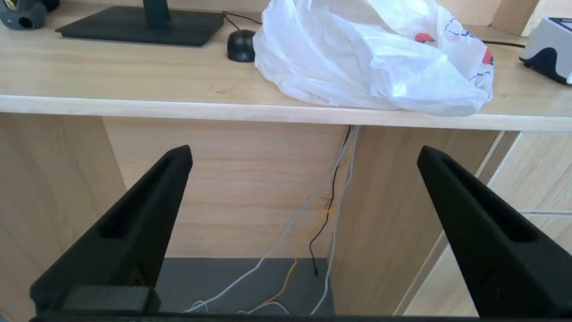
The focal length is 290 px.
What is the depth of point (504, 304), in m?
0.078
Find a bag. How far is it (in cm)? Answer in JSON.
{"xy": [375, 49], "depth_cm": 21.3}
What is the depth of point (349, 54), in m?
0.256
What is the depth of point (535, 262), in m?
0.073
